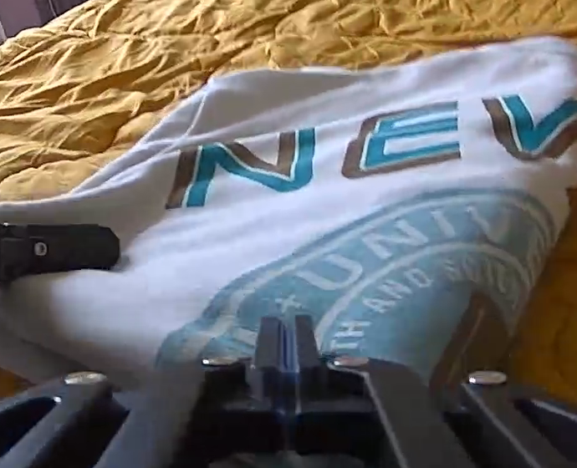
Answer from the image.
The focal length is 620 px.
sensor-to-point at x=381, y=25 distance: 55.2cm
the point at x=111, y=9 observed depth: 77.3cm
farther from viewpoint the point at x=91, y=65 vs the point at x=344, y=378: the point at x=91, y=65
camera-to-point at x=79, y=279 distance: 21.3cm
